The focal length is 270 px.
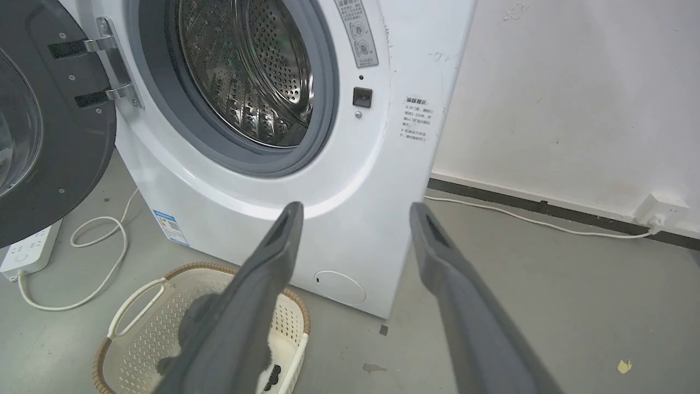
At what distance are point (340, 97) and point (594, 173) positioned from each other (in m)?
0.84

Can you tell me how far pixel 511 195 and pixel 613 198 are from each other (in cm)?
27.7

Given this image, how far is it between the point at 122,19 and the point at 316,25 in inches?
12.46

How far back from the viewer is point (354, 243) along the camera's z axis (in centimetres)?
44.9

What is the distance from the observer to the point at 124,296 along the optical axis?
0.62 meters

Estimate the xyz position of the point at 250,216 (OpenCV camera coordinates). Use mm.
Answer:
(-186, 42, 506)

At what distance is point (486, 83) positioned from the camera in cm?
72.5

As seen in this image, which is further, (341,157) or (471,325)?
(341,157)

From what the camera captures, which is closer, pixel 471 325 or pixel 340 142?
pixel 471 325

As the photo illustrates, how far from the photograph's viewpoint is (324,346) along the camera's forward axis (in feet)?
1.81

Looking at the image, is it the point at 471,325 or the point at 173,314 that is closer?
the point at 471,325

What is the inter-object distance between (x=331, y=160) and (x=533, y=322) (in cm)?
60.3

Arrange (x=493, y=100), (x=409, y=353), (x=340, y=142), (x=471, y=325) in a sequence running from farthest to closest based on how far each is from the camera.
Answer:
(x=493, y=100) → (x=409, y=353) → (x=340, y=142) → (x=471, y=325)

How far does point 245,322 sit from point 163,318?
1.873 feet

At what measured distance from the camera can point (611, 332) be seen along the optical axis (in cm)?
57.6

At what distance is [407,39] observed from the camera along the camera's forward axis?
0.823 ft

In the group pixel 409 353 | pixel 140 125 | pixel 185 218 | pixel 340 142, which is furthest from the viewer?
pixel 185 218

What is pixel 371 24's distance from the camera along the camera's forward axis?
0.885 feet

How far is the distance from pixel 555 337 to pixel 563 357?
0.134 feet

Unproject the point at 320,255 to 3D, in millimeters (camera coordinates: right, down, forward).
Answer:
(-53, 115, 504)

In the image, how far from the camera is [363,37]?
0.28 metres

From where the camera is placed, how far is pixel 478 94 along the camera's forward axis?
2.453 feet

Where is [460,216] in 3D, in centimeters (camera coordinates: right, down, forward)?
(36.4, 7.1, 86.2)
